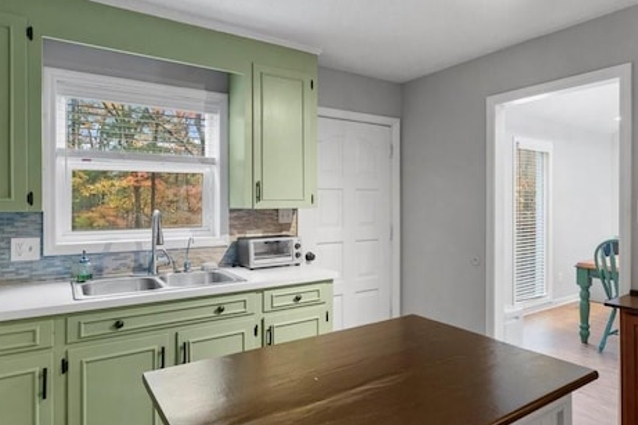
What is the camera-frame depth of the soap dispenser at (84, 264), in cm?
245.3
